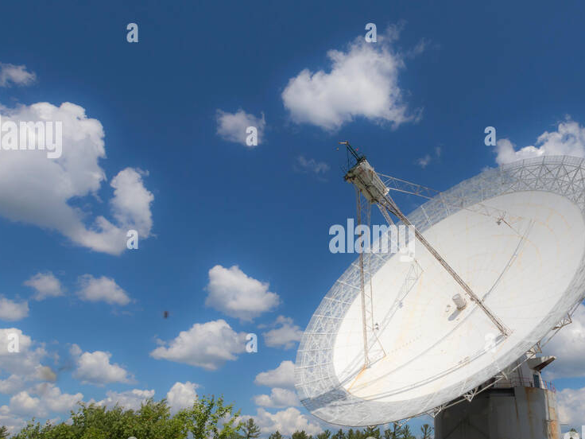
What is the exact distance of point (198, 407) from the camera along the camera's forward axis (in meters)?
20.2

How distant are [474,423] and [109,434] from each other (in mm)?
23776

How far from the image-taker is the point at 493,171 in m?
32.3

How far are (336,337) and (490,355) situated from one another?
534 inches

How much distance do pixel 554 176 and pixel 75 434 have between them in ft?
96.0

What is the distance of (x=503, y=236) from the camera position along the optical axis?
30.2 meters

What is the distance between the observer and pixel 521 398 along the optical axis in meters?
29.4

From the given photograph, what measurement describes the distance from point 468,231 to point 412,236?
436 cm

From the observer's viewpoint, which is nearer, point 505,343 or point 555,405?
point 505,343

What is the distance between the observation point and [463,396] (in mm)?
20876

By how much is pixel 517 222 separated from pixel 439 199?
24.1 feet

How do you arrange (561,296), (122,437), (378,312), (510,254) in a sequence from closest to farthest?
(122,437) → (561,296) → (510,254) → (378,312)

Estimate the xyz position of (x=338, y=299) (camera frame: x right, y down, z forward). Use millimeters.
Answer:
(3972, 6601, 36461)

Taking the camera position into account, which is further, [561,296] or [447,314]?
[447,314]

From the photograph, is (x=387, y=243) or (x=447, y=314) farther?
(x=387, y=243)

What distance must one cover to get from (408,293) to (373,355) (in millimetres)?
6088

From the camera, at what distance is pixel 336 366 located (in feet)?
102

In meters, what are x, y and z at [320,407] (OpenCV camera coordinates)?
(1.84, 11.84, 27.36)

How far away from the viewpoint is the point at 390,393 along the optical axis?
25.4 metres

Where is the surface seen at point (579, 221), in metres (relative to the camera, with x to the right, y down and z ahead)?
(16.90, 0.03, 24.40)

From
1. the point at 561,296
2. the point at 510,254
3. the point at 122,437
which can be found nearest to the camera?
the point at 122,437

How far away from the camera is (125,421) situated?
1833 cm

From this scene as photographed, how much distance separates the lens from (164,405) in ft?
66.1
